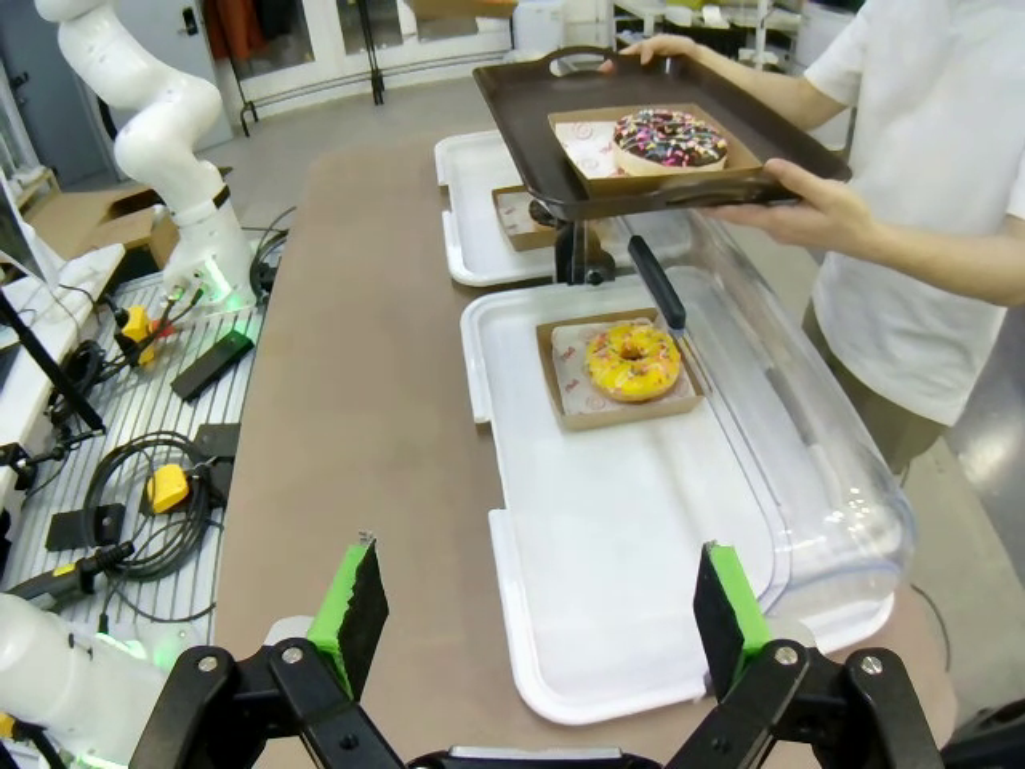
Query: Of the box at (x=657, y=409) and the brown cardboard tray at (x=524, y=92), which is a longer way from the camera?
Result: brown cardboard tray
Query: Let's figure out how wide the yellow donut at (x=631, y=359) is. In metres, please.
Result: 0.091
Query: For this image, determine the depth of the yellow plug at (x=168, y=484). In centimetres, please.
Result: 67.4
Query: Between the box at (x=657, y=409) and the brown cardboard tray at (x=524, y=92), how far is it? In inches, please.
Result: 16.3
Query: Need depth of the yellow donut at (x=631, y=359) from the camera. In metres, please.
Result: 0.563
